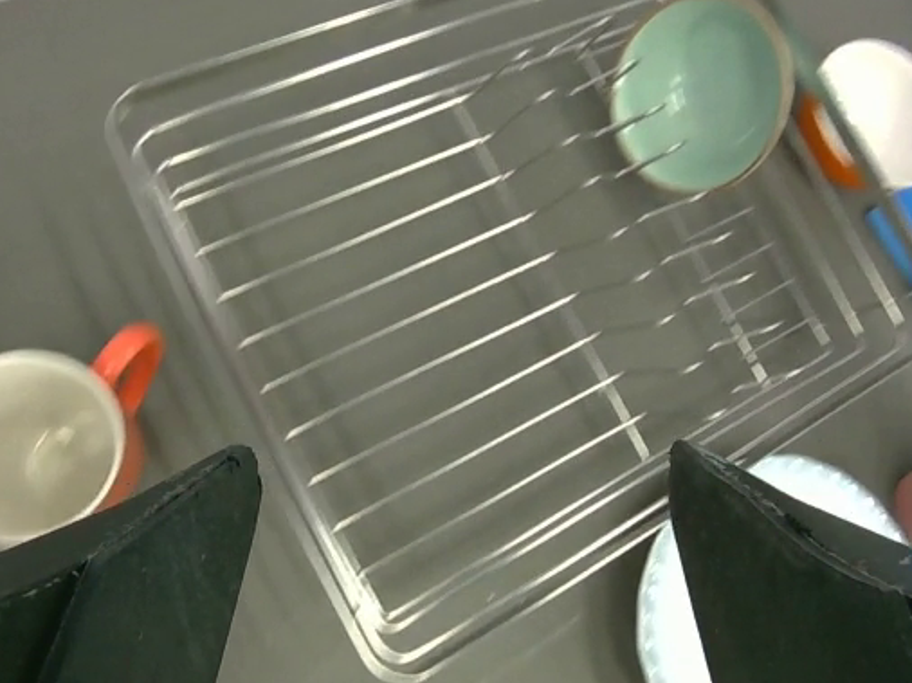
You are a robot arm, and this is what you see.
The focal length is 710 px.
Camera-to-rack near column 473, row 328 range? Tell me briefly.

Roughly 18.3 inches from the viewpoint.

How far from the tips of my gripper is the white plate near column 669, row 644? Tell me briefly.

roughly 13.3 inches

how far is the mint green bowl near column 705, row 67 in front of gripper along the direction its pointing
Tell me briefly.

Close to 13.8 inches.

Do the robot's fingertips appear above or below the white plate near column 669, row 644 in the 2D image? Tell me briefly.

The robot's fingertips appear above the white plate near column 669, row 644 in the 2D image.

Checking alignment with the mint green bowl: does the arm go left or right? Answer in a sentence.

I'd say right.

